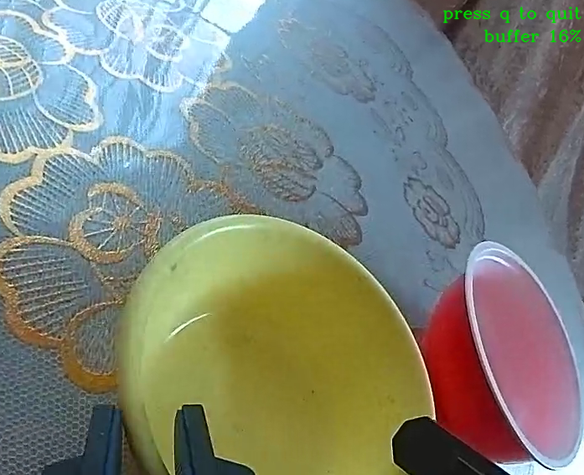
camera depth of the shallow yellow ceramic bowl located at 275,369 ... 7.3 in.
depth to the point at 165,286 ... 5.6 in.
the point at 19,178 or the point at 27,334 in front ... The point at 27,334.
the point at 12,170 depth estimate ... 6.7 in.
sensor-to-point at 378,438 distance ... 6.8 in.
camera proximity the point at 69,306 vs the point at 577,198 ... The point at 69,306.
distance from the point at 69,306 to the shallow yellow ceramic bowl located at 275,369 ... 3.1 in.
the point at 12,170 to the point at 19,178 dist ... 0.2 in.
